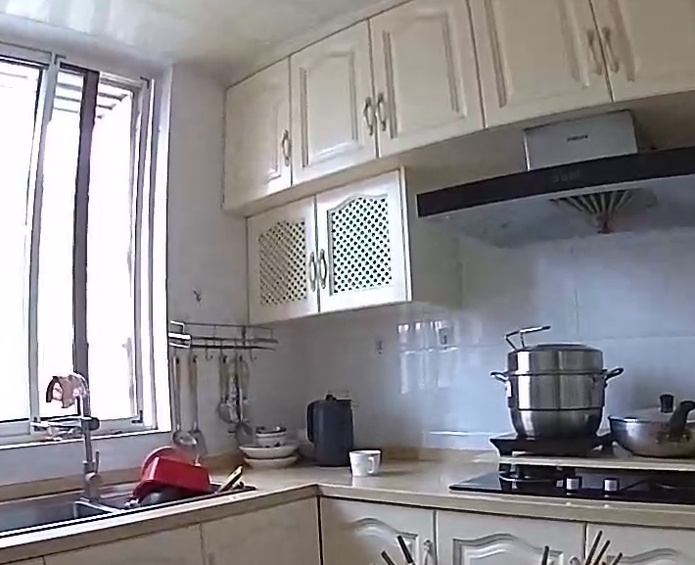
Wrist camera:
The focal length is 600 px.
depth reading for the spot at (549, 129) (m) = 1.57
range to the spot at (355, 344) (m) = 2.40
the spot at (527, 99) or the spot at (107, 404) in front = spot at (527, 99)
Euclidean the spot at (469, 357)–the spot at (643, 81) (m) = 1.13
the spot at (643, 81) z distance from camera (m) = 1.36
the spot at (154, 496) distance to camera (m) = 1.53
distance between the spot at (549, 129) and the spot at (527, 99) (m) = 0.10
